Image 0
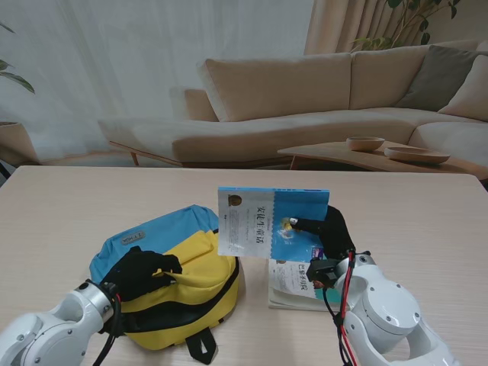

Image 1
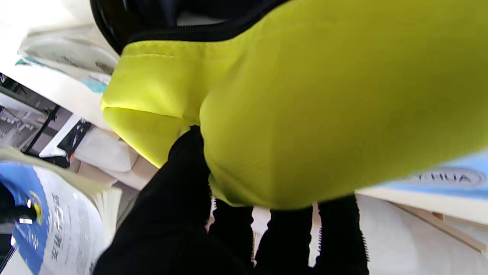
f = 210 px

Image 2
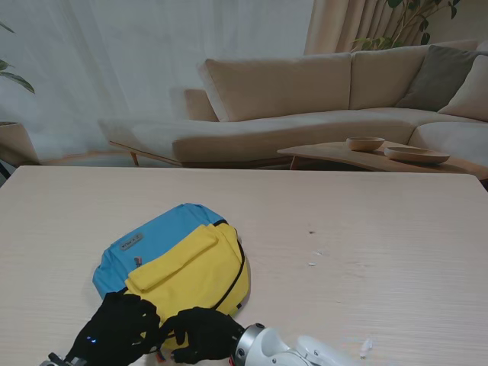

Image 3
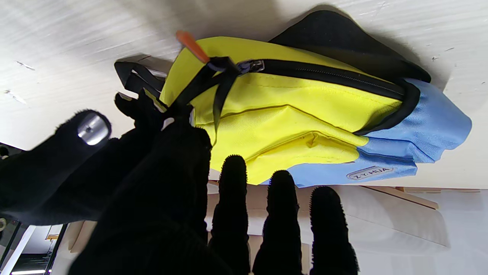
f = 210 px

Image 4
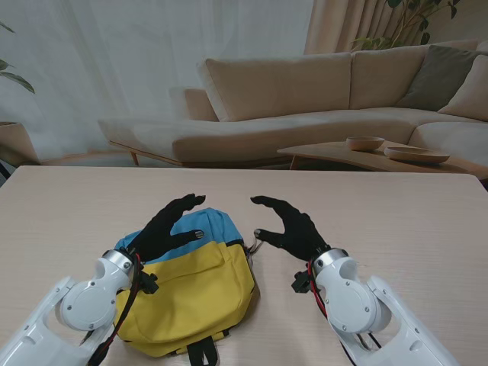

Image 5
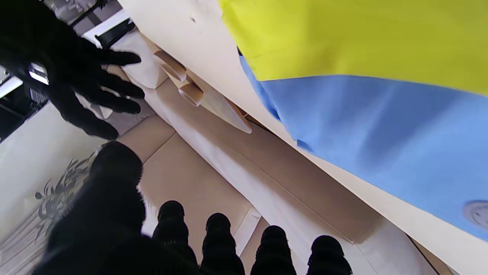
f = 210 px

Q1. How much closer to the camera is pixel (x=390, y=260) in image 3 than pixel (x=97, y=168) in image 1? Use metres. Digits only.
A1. 0.416

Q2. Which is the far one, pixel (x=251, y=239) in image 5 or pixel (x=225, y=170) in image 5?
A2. pixel (x=225, y=170) in image 5

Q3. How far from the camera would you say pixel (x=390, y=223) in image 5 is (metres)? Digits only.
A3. 0.429

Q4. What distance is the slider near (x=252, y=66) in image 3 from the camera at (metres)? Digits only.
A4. 0.148

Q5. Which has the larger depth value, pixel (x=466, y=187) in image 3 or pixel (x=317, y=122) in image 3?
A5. pixel (x=466, y=187) in image 3

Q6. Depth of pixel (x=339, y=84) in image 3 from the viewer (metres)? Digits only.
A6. 0.161

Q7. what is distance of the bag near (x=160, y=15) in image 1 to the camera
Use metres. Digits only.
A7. 0.189

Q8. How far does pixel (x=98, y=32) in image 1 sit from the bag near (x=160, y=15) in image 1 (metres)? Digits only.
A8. 0.142

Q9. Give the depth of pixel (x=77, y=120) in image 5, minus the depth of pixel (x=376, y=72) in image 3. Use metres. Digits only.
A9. 0.043

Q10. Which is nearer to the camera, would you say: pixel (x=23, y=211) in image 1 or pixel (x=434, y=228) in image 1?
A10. pixel (x=23, y=211) in image 1

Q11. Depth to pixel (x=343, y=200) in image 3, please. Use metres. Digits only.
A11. 0.635

